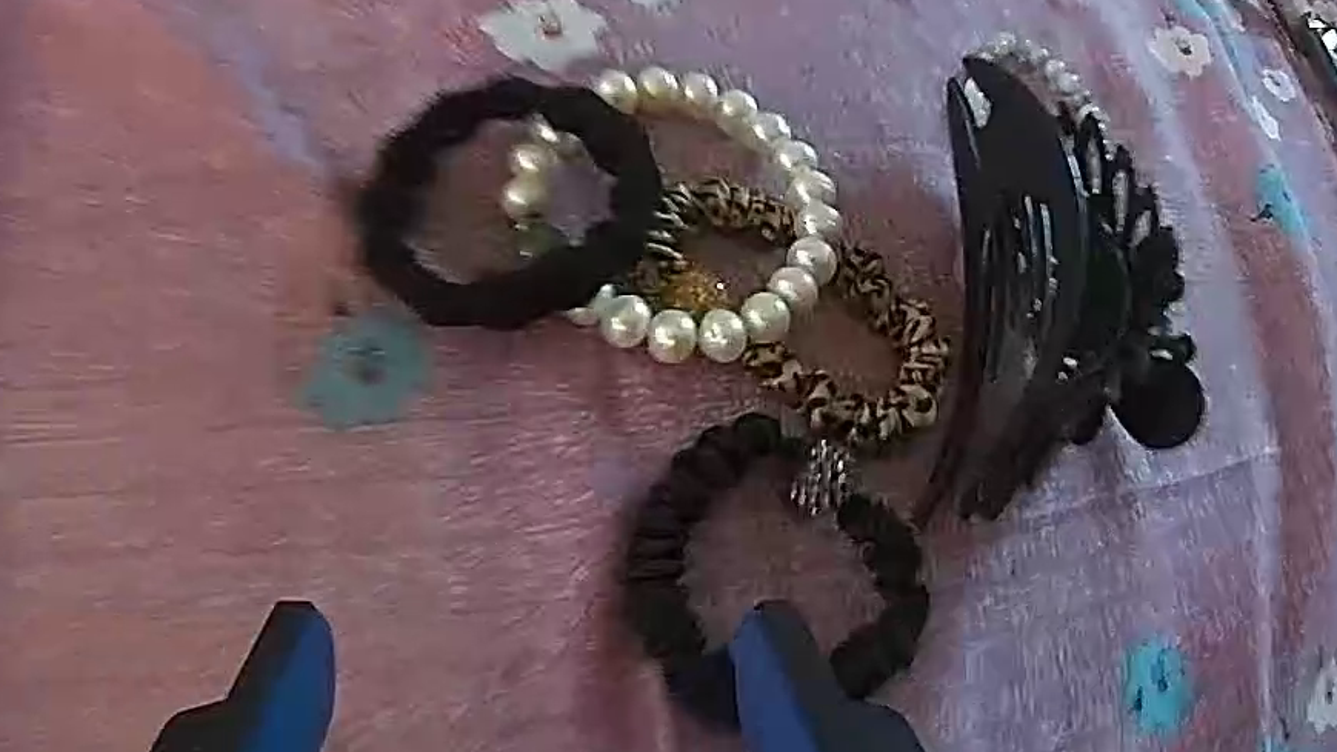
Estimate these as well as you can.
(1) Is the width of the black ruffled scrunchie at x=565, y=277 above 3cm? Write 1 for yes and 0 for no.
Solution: 1
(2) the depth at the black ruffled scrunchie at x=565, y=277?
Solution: Around 17cm.
